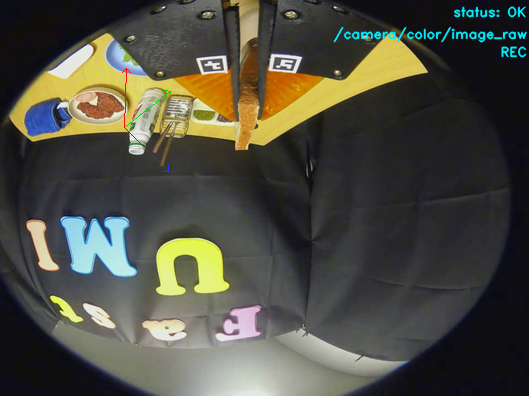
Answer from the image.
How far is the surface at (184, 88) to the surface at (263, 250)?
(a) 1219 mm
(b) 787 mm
(b) 787 mm
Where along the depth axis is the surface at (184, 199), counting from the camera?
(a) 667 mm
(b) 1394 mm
(a) 667 mm
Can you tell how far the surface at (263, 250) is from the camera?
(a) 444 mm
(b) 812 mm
(b) 812 mm
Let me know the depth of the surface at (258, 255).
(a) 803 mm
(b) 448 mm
(a) 803 mm
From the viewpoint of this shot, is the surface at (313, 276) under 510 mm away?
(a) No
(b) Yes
(a) No
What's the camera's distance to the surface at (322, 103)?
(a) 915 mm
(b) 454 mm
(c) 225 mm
(b) 454 mm
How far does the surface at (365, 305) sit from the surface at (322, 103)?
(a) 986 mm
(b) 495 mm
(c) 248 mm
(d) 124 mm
(a) 986 mm
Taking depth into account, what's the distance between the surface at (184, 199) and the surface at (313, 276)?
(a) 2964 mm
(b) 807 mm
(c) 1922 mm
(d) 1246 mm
(b) 807 mm
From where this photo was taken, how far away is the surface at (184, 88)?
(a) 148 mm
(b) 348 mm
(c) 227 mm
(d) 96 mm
(b) 348 mm
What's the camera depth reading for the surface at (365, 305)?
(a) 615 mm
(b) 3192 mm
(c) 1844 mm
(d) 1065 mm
(a) 615 mm
